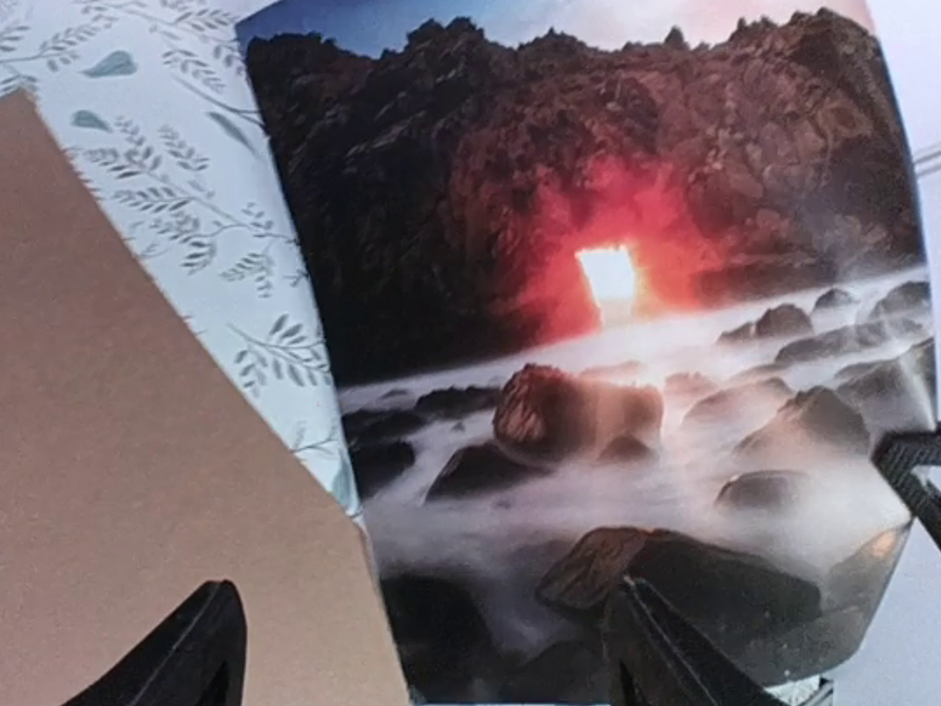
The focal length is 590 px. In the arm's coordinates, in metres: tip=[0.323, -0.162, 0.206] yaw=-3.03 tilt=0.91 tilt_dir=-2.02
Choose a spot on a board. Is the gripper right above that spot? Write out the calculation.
Board: at (63, 445)
Spot straight below the gripper: (186, 526)
Error right in the image ~ -0.062 m
Error up in the image ~ 0.032 m
Image right, in the arm's axes = (cos(yaw), sin(yaw)) = (cos(-3.03), sin(-3.03)) = (-0.994, -0.111)
Image up, in the arm's axes = (-sin(yaw), cos(yaw)) = (0.111, -0.994)
Move = error right * image right + error up * image up = -0.062 * (-0.994, -0.111) + 0.032 * (0.111, -0.994) = (0.065, -0.025) m
Target = tip + move = (0.323, -0.162) + (0.065, -0.025) = (0.388, -0.187) m
Length of the move = sqrt(0.065**2 + (-0.025)**2) = 0.070 m
Lined up (within 0.02 m)? 0.070 >= 0.02, so no
